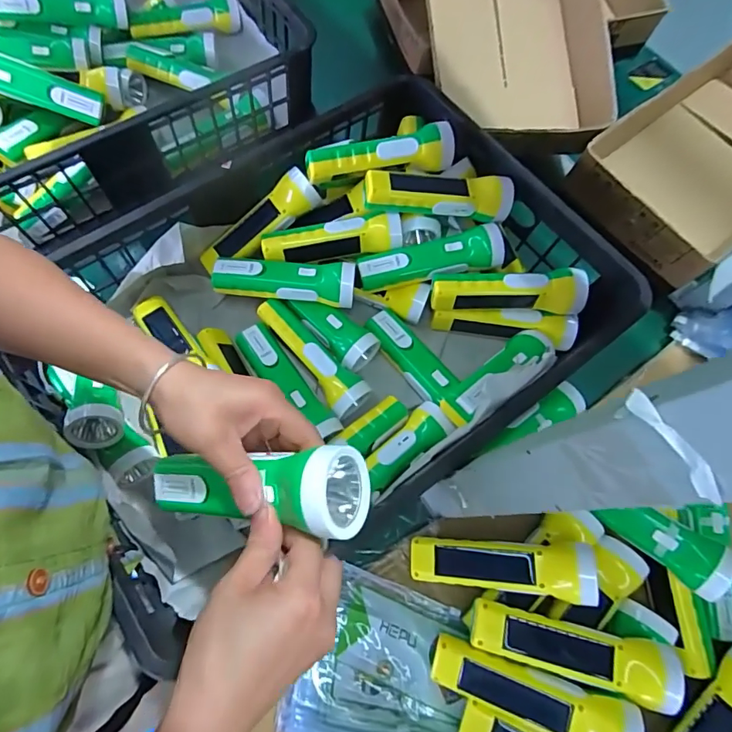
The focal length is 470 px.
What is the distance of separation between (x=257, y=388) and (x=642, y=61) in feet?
3.135

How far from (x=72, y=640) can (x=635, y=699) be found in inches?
17.68

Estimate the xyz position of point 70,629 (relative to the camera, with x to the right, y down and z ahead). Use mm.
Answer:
(-155, 137, 234)

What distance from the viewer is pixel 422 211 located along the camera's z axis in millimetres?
545

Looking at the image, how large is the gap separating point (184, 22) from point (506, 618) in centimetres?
88.5

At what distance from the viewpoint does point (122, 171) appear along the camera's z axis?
567 mm

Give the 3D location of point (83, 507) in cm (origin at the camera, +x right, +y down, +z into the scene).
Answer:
(-17.2, 8.6, 27.1)

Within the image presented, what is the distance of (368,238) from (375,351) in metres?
0.138

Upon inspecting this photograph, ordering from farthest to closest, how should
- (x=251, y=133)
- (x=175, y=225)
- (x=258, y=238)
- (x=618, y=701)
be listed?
1. (x=251, y=133)
2. (x=258, y=238)
3. (x=175, y=225)
4. (x=618, y=701)

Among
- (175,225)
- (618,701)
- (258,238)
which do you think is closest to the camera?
(618,701)

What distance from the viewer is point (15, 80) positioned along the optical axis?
0.540 metres

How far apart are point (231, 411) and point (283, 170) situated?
1.256 ft

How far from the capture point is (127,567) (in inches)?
15.48

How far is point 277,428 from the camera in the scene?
1.006ft

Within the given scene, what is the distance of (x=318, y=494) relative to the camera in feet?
0.900

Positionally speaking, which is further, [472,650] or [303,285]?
[303,285]

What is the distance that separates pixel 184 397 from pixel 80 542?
0.101m

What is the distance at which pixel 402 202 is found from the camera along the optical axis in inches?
20.98

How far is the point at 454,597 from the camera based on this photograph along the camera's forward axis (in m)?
0.501

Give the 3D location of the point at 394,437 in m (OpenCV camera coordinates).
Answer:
(0.029, 0.076, 0.508)

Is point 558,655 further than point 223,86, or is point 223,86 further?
point 223,86

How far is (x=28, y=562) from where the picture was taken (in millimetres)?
217

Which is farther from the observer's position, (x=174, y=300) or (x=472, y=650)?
(x=174, y=300)
